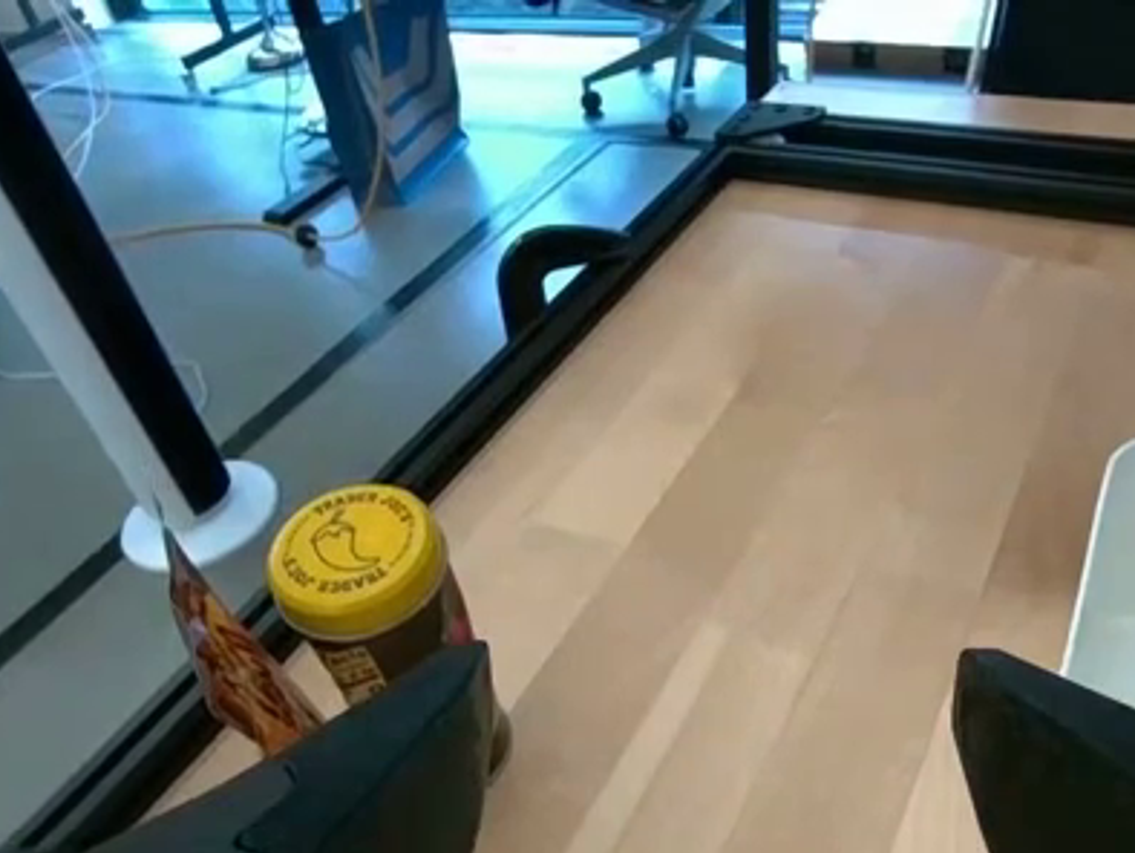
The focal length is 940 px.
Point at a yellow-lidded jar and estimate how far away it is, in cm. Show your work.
Location: (361, 574)
Endpoints: (294, 625), (445, 540)
Size in the image = sqrt((445 - 294)^2 + (625 - 540)^2) = 173 px
Real size: about 4.7 cm
Distance = focal length * real size / size in the image = 940 * 4.7 / 173 = 25.5 cm
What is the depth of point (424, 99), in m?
2.752
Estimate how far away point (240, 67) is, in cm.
373.5
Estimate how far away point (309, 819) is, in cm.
6.5
